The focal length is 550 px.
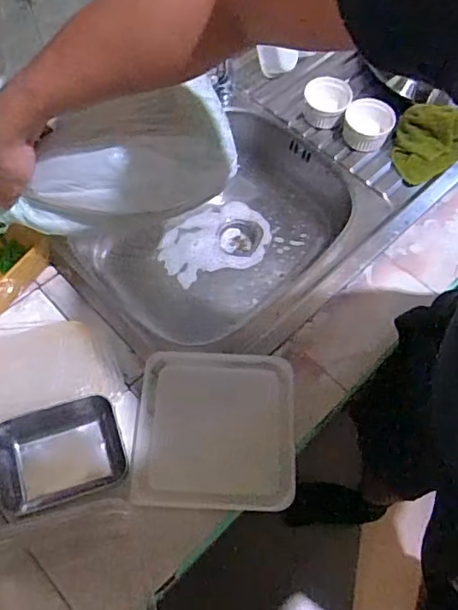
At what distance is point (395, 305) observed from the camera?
2.475 feet

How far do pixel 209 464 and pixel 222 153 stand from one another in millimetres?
363

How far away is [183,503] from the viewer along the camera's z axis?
621mm

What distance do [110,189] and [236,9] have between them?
23.6 centimetres

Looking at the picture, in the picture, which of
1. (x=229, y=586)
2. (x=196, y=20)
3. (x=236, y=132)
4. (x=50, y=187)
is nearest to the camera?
(x=196, y=20)

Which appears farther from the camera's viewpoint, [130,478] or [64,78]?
[130,478]

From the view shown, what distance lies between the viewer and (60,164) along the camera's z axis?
22.71 inches

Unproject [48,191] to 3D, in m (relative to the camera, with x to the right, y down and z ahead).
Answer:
(-0.197, -0.124, 0.594)

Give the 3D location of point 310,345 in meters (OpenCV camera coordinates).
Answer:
(0.108, 0.053, 0.725)

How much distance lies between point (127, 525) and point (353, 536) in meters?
0.983

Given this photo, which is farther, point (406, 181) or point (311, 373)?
point (406, 181)

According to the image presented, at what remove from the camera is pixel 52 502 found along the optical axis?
1.962ft

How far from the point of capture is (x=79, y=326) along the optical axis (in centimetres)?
67.0

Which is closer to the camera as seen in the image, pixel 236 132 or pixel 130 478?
pixel 130 478

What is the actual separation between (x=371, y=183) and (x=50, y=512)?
65.5 cm

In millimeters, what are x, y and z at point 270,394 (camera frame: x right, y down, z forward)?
(53, 113, 689)

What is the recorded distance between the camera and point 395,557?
139.7 centimetres

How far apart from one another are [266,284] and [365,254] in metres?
0.182

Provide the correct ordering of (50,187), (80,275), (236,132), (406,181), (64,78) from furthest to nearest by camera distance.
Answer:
(236,132) → (406,181) → (80,275) → (50,187) → (64,78)

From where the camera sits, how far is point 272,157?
3.153 ft

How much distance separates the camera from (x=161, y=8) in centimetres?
41.8

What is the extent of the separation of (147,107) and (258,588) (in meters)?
1.189

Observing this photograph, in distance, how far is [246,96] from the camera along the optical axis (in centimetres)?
93.6
